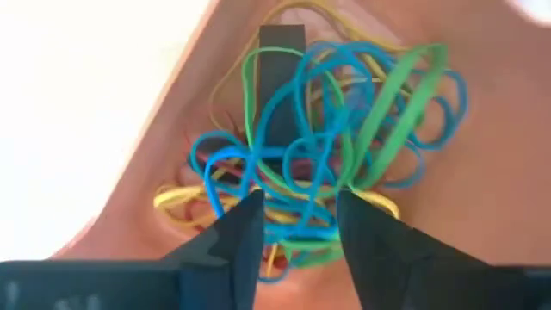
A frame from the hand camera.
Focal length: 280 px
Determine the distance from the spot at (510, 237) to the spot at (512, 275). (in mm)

Approximately 92mm.

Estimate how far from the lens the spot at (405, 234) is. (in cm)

I'd say 6.7cm.

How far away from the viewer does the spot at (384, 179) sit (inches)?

I'd estimate 6.1in.

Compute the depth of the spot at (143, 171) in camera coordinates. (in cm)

It's 13.1cm away.

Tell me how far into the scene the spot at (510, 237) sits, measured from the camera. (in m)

0.105m.

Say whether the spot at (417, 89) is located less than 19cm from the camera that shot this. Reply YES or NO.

YES

